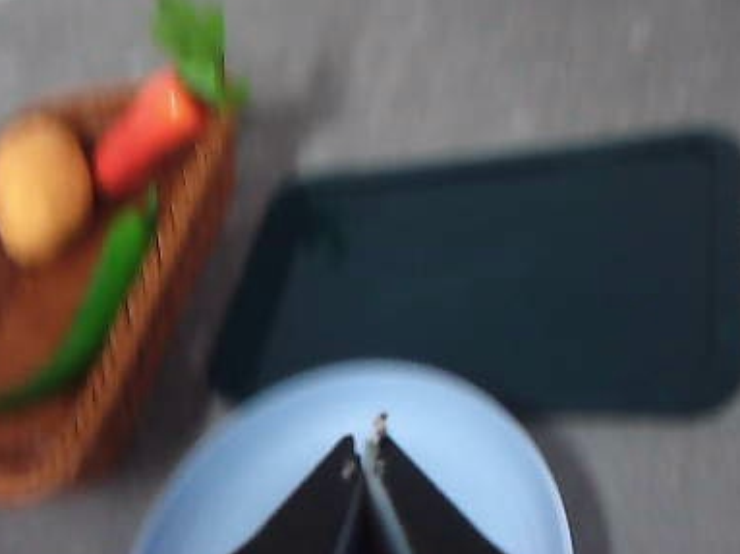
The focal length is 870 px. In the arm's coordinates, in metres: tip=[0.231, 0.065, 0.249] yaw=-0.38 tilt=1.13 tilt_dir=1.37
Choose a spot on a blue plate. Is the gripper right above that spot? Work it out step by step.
Blue plate: pixel (451, 427)
Spot straight below the gripper: below the picture
Gap right in the picture ~ -0.039 m
Gap up in the picture ~ 0.152 m
Picture right, in the arm's axes = (cos(yaw), sin(yaw)) = (cos(-0.38), sin(-0.38)) = (0.929, -0.371)
Picture up, in the arm's axes = (-sin(yaw), cos(yaw)) = (0.371, 0.929)
Move = gap right * picture right + gap up * picture up = -0.039 * (0.929, -0.371) + 0.152 * (0.371, 0.929) = (0.020, 0.156) m
New position = tip + move = (0.231, 0.065) + (0.020, 0.156) = (0.251, 0.221) m
Length of the move = sqrt(0.020**2 + 0.156**2) = 0.157 m
Lined up (within 0.02 m)? 0.157 >= 0.02, so no
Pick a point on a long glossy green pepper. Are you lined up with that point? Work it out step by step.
Long glossy green pepper: pixel (132, 230)
Spot straight below the gripper: below the picture
Gap right in the picture ~ -0.226 m
Gap up in the picture ~ 0.324 m
Picture right, in the arm's axes = (cos(yaw), sin(yaw)) = (cos(-0.38), sin(-0.38)) = (0.929, -0.371)
Picture up, in the arm's axes = (-sin(yaw), cos(yaw)) = (0.371, 0.929)
Move = gap right * picture right + gap up * picture up = -0.226 * (0.929, -0.371) + 0.324 * (0.371, 0.929) = (-0.090, 0.385) m
New position = tip + move = (0.231, 0.065) + (-0.090, 0.385) = (0.141, 0.450) m
Length of the move = sqrt((-0.090)**2 + 0.385**2) = 0.395 m
Lined up (within 0.02 m)? 0.395 >= 0.02, so no
